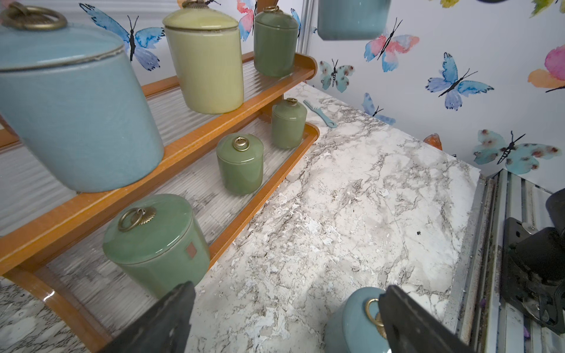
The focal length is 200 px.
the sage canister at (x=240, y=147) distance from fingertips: 235 mm
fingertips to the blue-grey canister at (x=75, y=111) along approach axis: 58 mm
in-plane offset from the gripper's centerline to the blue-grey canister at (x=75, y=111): left 123 mm, up 69 mm
